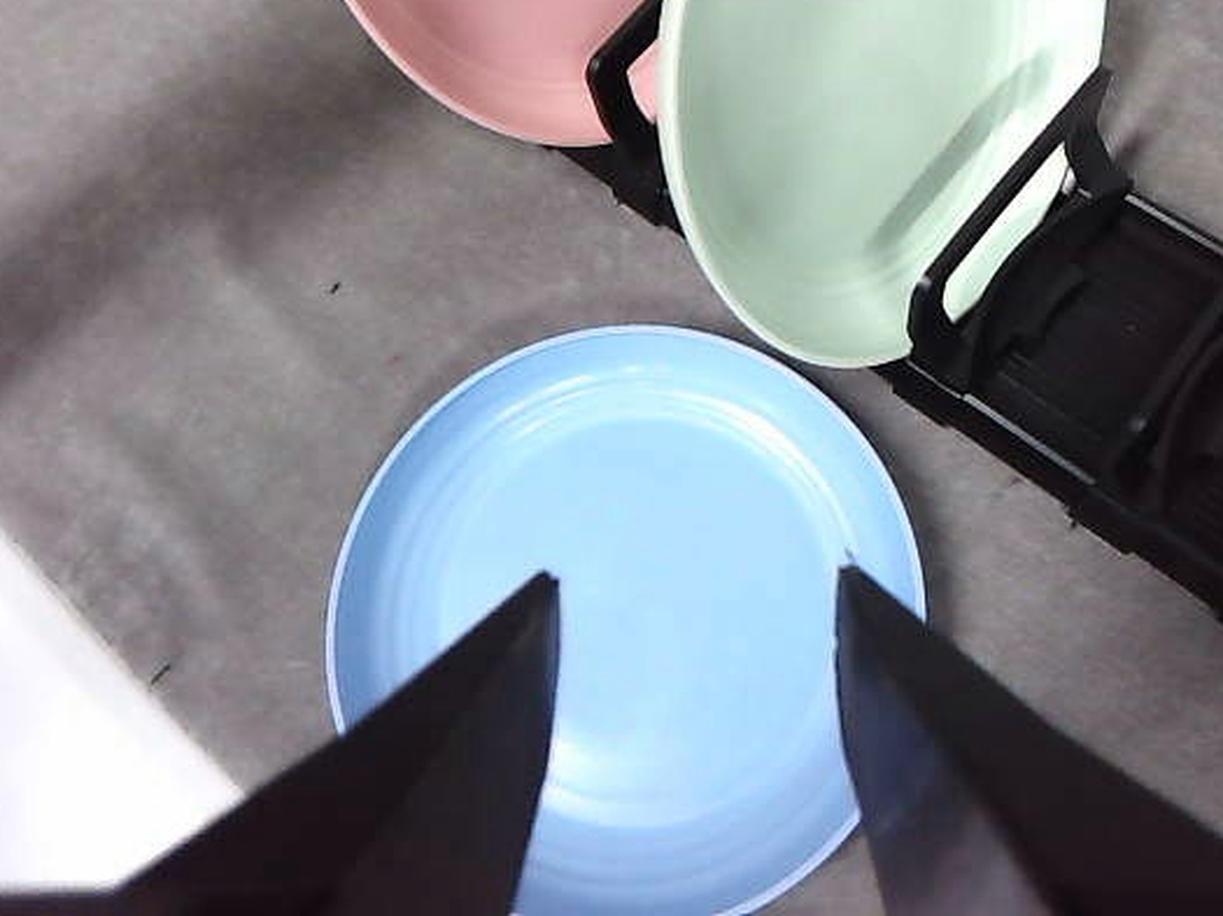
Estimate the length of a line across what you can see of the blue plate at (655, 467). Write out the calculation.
Real span ≈ 19.7 cm
Edge pixels: (431, 409), (847, 830)
Span in the image = sqrt((847 - 431)^2 + (830 - 409)^2) = 592 px
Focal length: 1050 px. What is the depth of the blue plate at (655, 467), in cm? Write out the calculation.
Depth = focal length * real span / span in the image = 1050 * 19.7 / 592 = 34.9 cm
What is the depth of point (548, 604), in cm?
11.3
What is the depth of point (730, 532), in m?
0.377
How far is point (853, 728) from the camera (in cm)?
10.8
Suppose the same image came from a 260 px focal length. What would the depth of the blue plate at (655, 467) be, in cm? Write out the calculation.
Depth = focal length * real span / span in the image = 260 * 19.7 / 592 = 8.7 cm
